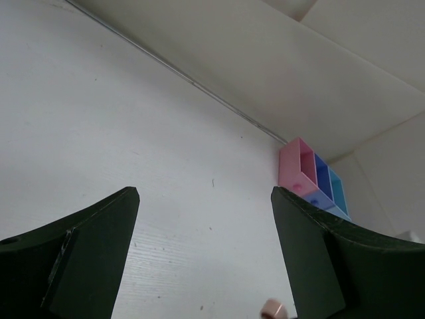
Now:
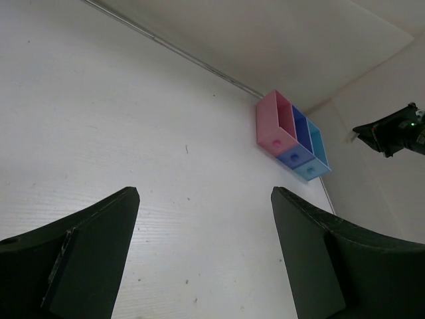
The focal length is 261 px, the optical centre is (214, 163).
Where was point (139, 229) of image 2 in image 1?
[164, 249]
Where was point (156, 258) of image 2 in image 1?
[176, 279]
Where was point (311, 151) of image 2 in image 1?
[331, 199]
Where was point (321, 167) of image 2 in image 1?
[340, 215]
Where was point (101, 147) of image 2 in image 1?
[140, 171]
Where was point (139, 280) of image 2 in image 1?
[158, 297]
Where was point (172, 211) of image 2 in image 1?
[194, 238]
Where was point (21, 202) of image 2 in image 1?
[71, 209]
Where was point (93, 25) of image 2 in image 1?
[145, 69]
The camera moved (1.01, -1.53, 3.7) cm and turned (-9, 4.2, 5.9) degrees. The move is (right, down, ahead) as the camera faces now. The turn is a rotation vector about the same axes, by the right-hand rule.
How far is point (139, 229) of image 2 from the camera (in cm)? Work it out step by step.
Match in image 1: (164, 249)
Lens distortion: small
Without the rotation = (164, 249) rotated by (9, -4.2, -5.9) degrees = (153, 212)
Disparity in y = 212 - 229 = -17 px
Pixels from centre = 212 - 163 = 49 px
Depth = (focal length × move down - pixels from centre × move ahead) / disparity = (261 × (-1.53) - 49 × 3.7) / (-17) = (-399.33 - 181.3) / (-17) = -580.63 / (-17) = 34.2 cm
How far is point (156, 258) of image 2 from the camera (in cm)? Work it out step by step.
Match in image 1: (176, 279)
Lens distortion: small
Without the rotation = (176, 279) rotated by (9, -4.2, -5.9) degrees = (169, 238)
Disparity in y = 238 - 258 = -20 px
Pixels from centre = 238 - 163 = 75 px
Depth = (focal length × move down - pixels from centre × move ahead) / disparity = (261 × (-1.53) - 75 × 3.7) / (-20) = (-399.33 - 277.5) / (-20) = -676.83 / (-20) = 33.8 cm
